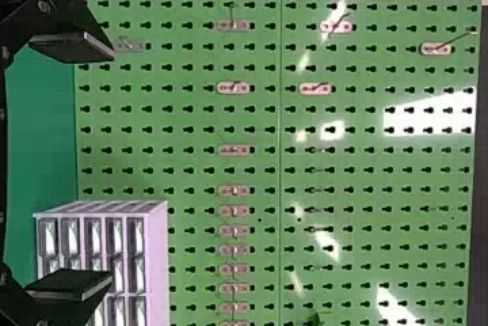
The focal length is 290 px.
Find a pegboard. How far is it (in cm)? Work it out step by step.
Position in the image: (372, 169)
Opposite edges: (77, 163), (473, 163)
Size in pixels = 473 - 77 = 396 px
Actual size ~ 99.2 cm
Depth = focal length * actual size / size in pixels = 290 * 99.2 / 396 = 72.6 cm
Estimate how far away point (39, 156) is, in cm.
58.5
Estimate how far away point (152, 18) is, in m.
0.695
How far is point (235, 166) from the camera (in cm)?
72.1
